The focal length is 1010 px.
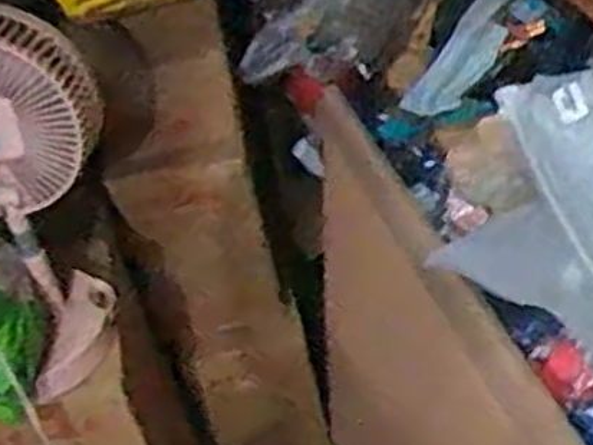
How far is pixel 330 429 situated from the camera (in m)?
1.641

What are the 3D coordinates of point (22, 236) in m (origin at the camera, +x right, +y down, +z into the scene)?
(-0.289, 0.017, 1.126)

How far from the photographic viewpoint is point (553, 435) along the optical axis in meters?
0.829

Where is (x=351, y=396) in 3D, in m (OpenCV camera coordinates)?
(0.091, 0.284, 1.621)

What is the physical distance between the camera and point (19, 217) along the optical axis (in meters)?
1.082

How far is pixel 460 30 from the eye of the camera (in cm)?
101.1

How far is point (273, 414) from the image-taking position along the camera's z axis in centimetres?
164.3

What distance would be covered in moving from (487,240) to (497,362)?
0.186 m

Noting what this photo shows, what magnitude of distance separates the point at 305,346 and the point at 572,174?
91.9cm

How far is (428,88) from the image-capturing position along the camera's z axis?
0.996 meters

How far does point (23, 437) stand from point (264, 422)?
0.530 metres

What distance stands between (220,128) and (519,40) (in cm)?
52.3

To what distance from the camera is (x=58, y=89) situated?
0.968 m

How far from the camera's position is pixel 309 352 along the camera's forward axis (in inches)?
62.84

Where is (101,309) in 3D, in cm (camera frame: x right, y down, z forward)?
(-21.4, 9.9, 115.7)

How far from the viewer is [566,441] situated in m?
0.822

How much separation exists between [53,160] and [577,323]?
21.44 inches

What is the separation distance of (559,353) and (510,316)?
61mm
